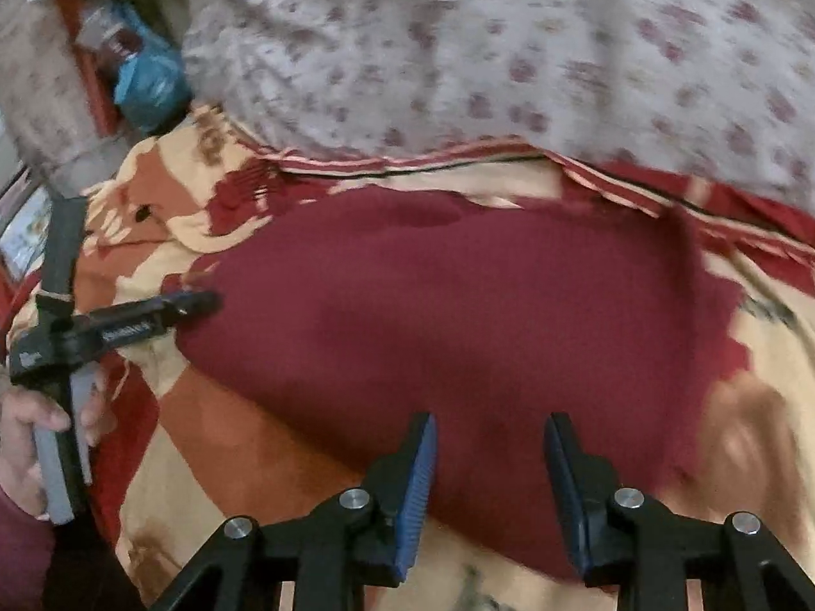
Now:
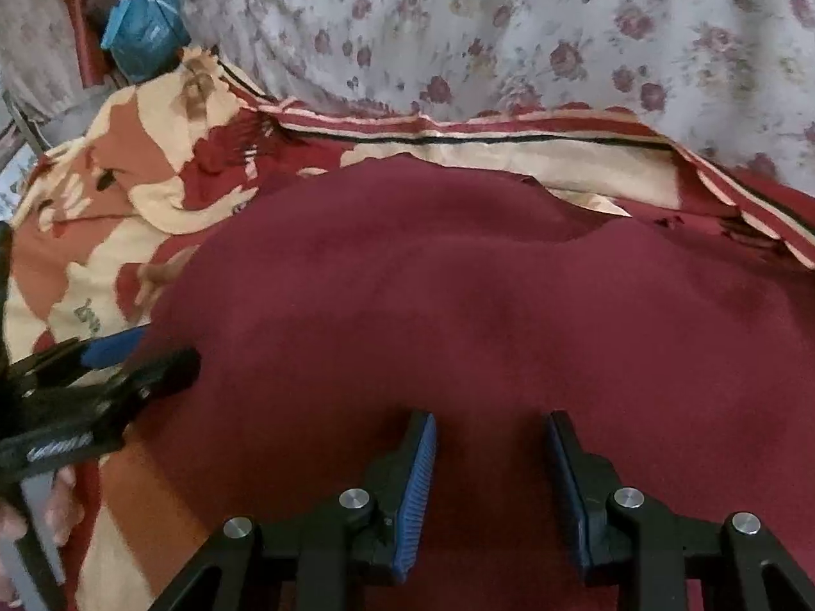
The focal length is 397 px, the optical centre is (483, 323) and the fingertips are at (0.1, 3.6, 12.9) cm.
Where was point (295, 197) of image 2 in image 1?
[296, 220]
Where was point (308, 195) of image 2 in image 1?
[306, 218]
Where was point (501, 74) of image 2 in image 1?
[435, 122]
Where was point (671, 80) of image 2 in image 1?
[550, 108]
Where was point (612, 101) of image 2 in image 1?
[509, 131]
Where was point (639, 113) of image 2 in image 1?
[529, 136]
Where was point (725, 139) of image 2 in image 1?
[593, 143]
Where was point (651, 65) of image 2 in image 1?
[534, 100]
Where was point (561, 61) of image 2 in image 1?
[474, 107]
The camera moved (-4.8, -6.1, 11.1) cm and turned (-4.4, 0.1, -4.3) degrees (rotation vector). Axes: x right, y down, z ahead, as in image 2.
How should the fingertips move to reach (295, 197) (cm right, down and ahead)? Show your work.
Match in image 1: (296, 220)
Lens distortion: too large to triangulate
Depth by eye: about 20.9 cm
Right of the camera: about -11.2 cm
Down from the camera: about -7.5 cm
From the fingertips = (right, down, depth) - fingertips = (-11.2, -7.5, 20.9) - (0.1, 3.6, 12.9) = (-11.3, -11.1, 8.0) cm
Between the fingers? no
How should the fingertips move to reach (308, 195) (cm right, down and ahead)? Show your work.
Match in image 1: (306, 218)
Lens distortion: too large to triangulate
Depth by eye: about 20.9 cm
Right of the camera: about -10.3 cm
Down from the camera: about -7.6 cm
From the fingertips = (right, down, depth) - fingertips = (-10.3, -7.6, 20.9) - (0.1, 3.6, 12.9) = (-10.4, -11.2, 8.0) cm
Between the fingers? no
